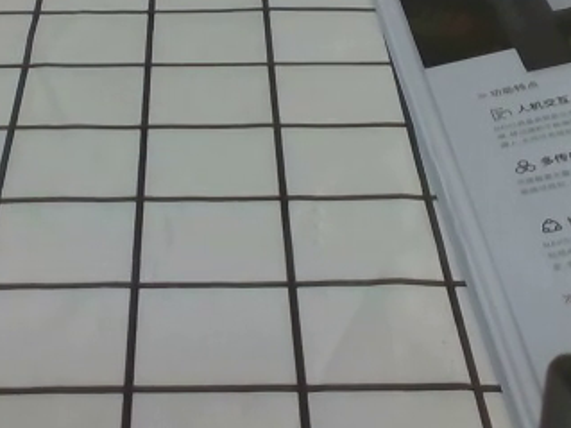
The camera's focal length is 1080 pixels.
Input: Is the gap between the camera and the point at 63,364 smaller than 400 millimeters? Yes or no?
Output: Yes.
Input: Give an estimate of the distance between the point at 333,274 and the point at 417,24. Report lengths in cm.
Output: 15.3
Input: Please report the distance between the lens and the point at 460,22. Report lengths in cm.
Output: 45.8
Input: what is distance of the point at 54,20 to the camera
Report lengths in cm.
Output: 46.4
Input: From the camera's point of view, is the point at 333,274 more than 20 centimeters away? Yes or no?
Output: Yes.
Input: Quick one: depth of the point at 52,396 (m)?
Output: 0.314
